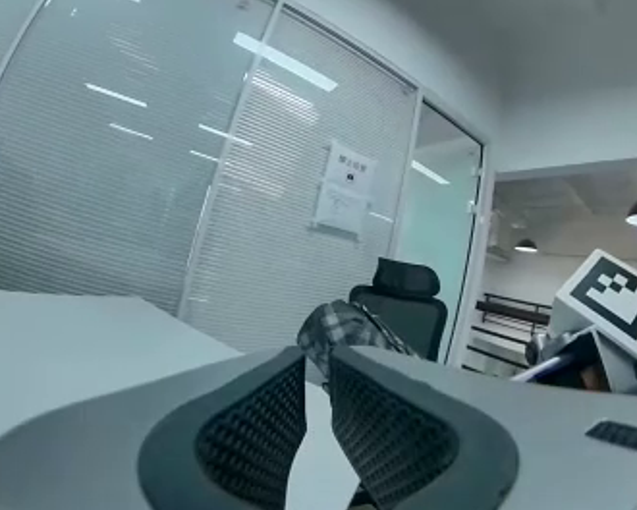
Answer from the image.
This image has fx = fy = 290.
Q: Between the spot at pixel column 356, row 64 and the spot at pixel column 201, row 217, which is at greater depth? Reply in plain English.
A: Probably the spot at pixel column 356, row 64.
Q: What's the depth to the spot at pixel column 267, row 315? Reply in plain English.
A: I'd estimate 4.7 feet.
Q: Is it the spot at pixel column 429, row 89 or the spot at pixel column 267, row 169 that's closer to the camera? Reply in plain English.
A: The spot at pixel column 267, row 169 is closest.
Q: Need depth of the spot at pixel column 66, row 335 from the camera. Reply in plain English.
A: Looks like 1.9 feet.
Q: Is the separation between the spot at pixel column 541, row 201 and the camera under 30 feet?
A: Yes
